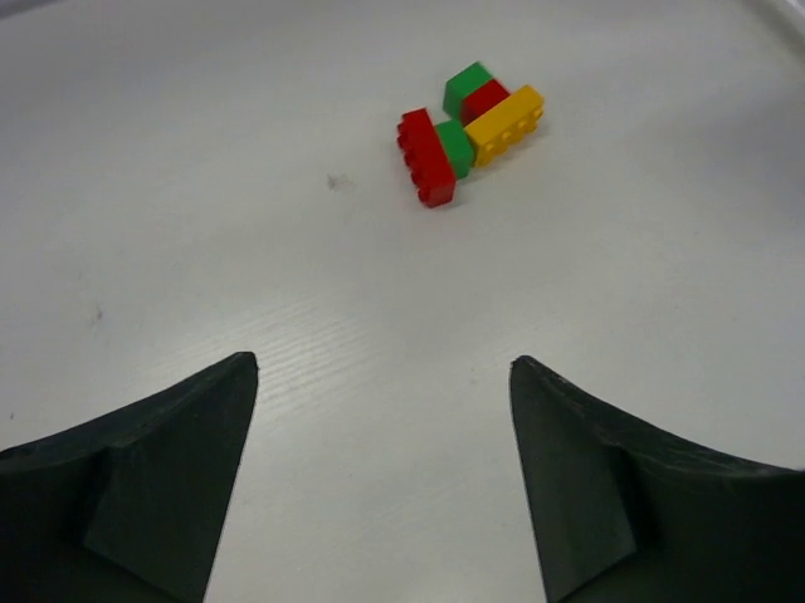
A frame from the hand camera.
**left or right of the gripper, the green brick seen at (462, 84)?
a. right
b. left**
a

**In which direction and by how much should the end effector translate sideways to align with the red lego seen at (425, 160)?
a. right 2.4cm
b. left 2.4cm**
a

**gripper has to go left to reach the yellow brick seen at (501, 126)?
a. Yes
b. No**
b

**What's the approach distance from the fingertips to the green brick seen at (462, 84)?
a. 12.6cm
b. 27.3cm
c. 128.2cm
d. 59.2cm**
b

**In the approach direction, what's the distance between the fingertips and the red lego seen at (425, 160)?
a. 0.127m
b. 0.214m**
b

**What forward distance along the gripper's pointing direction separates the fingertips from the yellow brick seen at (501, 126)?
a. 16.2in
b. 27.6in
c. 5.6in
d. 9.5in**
d

